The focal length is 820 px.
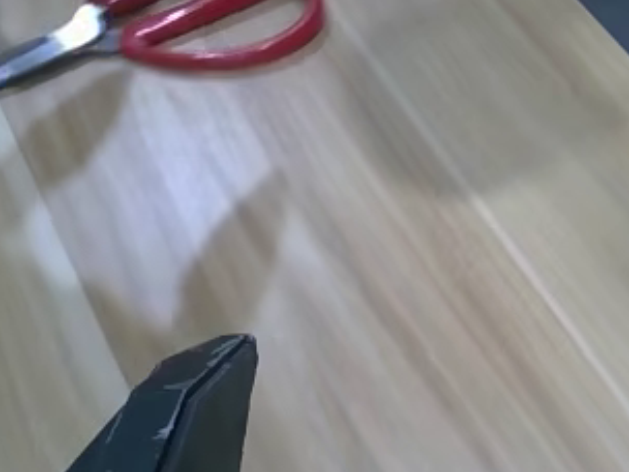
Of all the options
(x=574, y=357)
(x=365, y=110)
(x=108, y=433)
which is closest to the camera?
(x=108, y=433)

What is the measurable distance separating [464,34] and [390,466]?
7.57 inches

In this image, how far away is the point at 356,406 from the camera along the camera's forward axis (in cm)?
25.6

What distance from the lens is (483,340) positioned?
267 millimetres

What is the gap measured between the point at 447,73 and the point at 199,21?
0.105m

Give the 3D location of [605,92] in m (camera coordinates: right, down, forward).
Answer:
(0.118, -0.059, 0.327)

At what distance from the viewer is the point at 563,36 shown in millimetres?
346

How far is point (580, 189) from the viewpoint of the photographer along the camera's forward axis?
30.0 cm

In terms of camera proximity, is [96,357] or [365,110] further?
[365,110]

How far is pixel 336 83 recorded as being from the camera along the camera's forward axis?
0.337 meters

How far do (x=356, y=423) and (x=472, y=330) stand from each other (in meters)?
0.051

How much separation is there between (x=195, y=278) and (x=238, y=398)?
17.3 cm

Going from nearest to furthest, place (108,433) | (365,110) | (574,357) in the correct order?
(108,433) → (574,357) → (365,110)

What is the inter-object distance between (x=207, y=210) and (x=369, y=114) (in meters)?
0.074

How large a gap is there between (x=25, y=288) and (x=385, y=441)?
13.2 cm

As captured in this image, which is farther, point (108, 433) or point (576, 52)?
point (576, 52)

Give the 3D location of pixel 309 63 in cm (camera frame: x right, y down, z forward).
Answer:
(-0.1, -7.0, 34.4)

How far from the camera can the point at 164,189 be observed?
1.018 ft

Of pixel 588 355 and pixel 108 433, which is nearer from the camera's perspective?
pixel 108 433

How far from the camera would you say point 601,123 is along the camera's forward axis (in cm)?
31.8

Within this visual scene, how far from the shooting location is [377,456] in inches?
9.70

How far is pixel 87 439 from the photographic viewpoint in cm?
25.5

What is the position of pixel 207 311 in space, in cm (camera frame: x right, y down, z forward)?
(-3.5, 2.5, 27.9)
